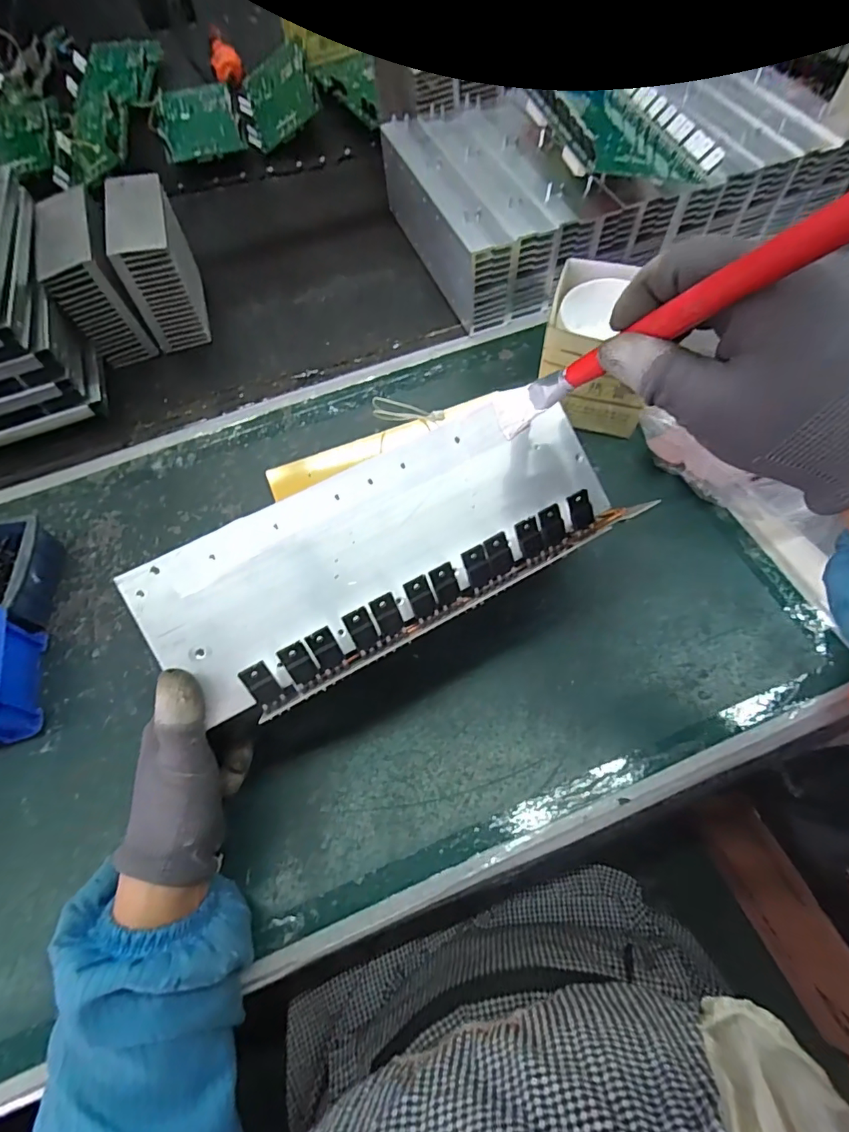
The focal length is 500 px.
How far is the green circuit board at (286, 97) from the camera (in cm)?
83.6
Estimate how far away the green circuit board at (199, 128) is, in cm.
82.2
